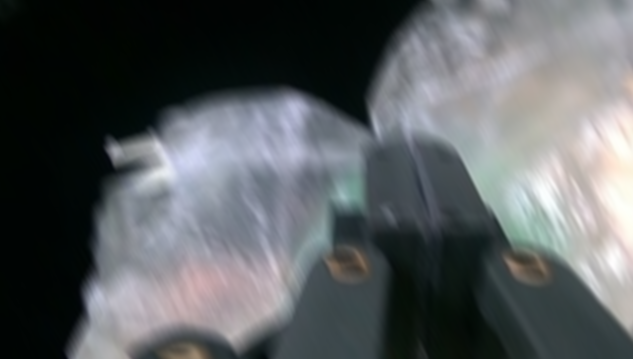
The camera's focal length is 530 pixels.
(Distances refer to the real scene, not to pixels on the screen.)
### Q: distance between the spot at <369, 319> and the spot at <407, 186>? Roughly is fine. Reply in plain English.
About 3 cm apart.

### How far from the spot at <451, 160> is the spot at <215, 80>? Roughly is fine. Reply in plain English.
I'd say 102 cm.

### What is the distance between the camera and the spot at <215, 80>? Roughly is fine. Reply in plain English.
About 108 cm from the camera.

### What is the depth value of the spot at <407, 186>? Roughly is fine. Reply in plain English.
It's 9 cm away.

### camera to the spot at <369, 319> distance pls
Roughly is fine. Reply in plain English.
It's 6 cm away.

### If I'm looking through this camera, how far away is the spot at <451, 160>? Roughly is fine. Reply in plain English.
I'd estimate 11 cm.

